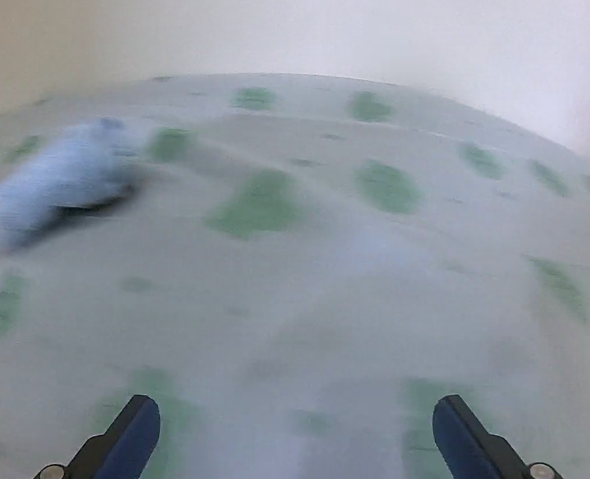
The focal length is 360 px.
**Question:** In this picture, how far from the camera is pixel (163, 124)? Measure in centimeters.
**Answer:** 33.3

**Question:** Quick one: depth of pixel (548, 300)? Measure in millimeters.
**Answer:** 192

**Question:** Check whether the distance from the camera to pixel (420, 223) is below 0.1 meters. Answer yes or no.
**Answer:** No

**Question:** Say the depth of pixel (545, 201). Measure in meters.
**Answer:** 0.286

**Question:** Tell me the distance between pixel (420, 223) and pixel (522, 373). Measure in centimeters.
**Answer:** 12.2

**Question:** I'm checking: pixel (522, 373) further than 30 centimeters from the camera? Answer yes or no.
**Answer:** No

